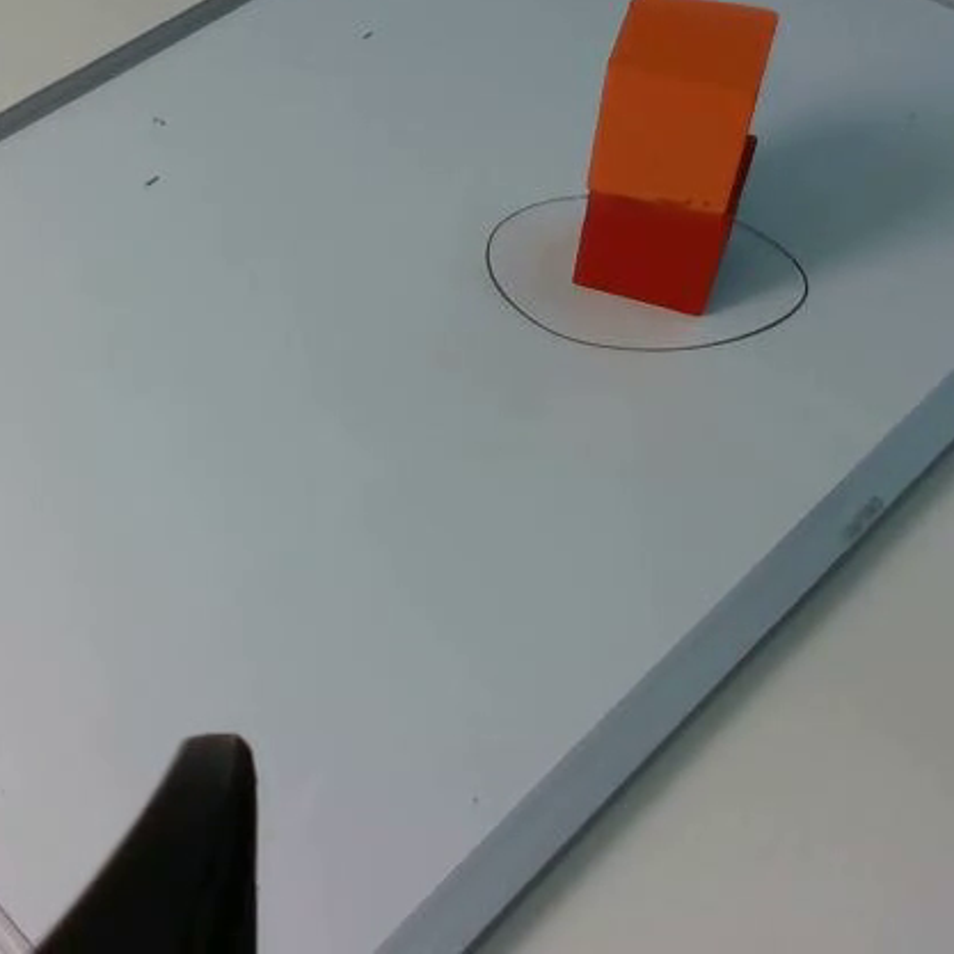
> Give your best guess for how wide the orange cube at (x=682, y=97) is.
4.7 centimeters
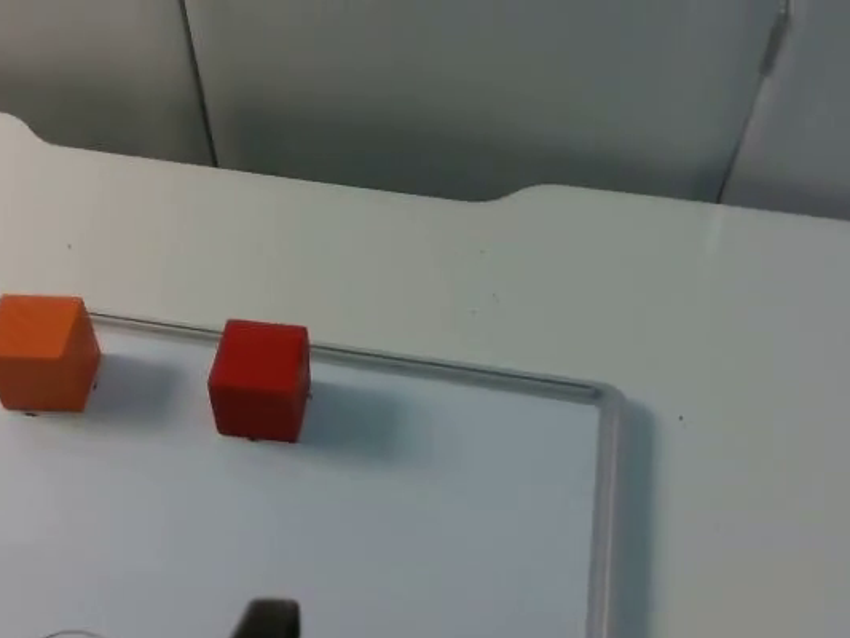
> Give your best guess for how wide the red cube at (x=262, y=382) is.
6.0 centimeters
